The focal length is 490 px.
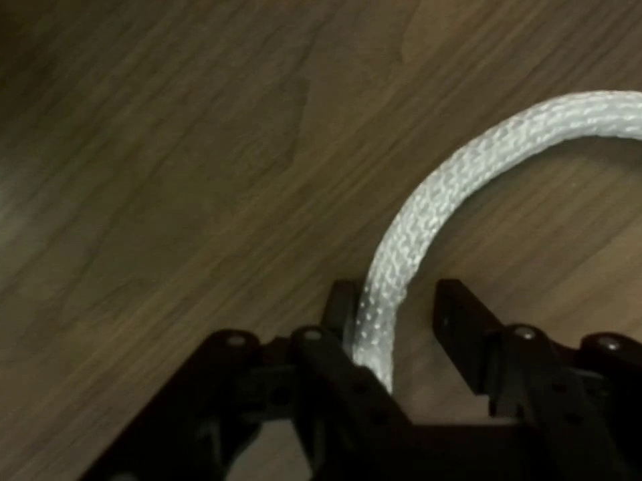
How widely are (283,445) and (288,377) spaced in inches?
3.19

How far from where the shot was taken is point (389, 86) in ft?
0.507

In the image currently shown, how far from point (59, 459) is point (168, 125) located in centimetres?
12.9

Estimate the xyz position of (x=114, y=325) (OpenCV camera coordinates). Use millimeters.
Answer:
(-71, 29, 166)

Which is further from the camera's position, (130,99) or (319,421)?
(130,99)

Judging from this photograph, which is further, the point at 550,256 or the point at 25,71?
the point at 550,256

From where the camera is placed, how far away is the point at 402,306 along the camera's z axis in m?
0.173

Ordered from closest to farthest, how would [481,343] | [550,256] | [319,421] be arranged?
[319,421] < [481,343] < [550,256]

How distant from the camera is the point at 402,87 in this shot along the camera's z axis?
6.10 inches

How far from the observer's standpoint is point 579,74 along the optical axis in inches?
6.24

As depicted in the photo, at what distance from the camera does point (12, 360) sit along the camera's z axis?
0.544ft

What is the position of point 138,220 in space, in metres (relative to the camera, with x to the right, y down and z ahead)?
(-0.059, -0.007, 0.158)

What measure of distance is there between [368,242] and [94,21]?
0.108 meters

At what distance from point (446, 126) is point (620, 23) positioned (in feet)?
0.201

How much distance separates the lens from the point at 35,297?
161 millimetres

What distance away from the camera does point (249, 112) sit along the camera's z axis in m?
0.153

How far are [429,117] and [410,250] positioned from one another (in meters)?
0.043

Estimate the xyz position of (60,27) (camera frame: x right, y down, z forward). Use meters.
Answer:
(-0.076, -0.062, 0.142)

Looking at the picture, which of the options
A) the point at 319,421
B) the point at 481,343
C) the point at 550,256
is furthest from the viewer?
the point at 550,256

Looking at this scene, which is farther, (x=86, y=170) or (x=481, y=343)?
(x=86, y=170)

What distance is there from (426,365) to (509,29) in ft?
0.380

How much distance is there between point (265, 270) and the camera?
0.545 ft

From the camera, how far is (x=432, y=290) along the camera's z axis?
173 mm
